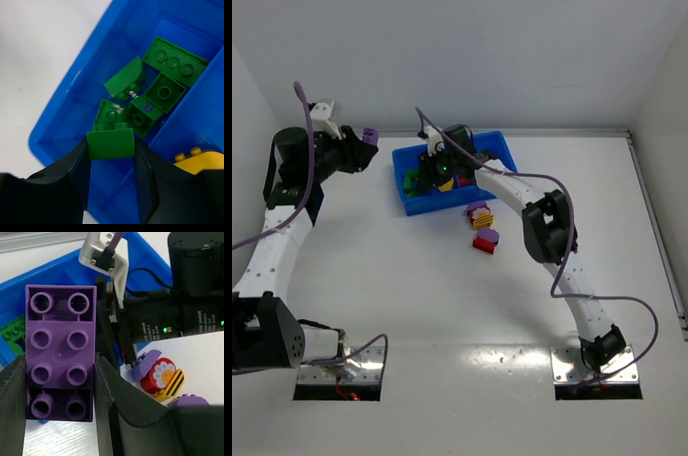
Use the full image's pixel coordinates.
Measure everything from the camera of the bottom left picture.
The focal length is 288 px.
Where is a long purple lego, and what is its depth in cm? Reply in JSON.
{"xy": [60, 351], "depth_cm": 12.9}
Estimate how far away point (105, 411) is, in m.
0.085
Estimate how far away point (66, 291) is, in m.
0.128
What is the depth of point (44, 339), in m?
0.128
